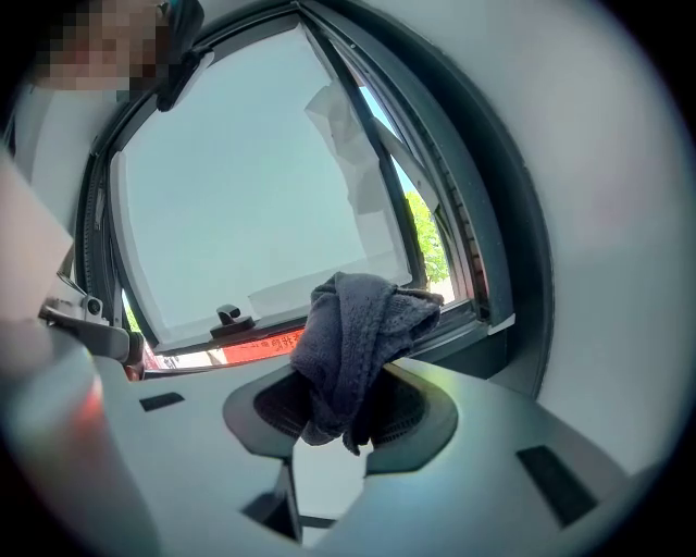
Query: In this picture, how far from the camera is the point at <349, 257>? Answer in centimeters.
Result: 31.0
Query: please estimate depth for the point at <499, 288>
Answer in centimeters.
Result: 10.8
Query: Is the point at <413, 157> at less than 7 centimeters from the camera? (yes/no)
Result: no
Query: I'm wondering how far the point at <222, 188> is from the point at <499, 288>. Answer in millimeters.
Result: 476
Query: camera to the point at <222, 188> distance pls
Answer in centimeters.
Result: 28.0
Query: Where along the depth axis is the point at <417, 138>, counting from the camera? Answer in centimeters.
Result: 12.6
